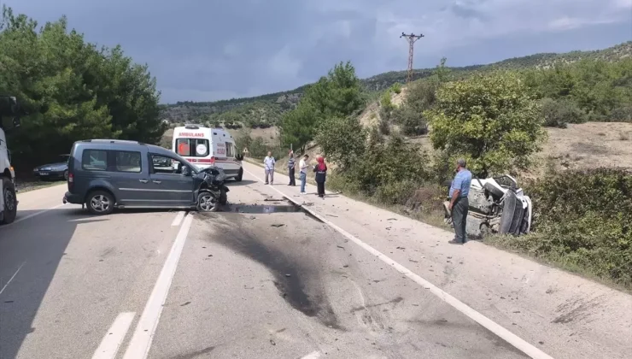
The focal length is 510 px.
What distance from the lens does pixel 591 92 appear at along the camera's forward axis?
44.9 meters

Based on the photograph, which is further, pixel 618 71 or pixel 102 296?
pixel 618 71

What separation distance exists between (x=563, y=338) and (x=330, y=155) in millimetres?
21917

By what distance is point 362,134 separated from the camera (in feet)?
88.1

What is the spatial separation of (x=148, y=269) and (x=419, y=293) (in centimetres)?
396

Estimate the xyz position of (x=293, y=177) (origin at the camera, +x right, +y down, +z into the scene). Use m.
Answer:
(-1.14, -0.11, 25.98)

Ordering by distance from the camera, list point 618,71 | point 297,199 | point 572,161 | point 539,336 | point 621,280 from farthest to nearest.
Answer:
1. point 618,71
2. point 572,161
3. point 297,199
4. point 621,280
5. point 539,336

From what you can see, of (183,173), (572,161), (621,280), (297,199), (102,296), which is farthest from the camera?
(572,161)

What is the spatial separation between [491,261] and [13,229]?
985cm

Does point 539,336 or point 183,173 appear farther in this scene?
point 183,173

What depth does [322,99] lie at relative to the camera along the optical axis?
184 feet

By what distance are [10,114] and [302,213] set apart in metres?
7.75

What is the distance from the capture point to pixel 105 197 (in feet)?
43.6

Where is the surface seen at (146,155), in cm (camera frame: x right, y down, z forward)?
(-450, -62, 1367)

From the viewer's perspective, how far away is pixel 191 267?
307 inches

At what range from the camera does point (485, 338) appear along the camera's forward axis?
17.0 feet

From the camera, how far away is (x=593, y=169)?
10.6m

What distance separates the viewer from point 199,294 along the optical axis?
6.44m

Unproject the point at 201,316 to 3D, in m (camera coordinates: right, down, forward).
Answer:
(-1.24, 1.49, 5.61)

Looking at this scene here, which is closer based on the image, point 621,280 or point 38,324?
point 38,324

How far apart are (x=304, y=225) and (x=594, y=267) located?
6.39 metres

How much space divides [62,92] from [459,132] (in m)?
28.2

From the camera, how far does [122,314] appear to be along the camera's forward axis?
565 cm
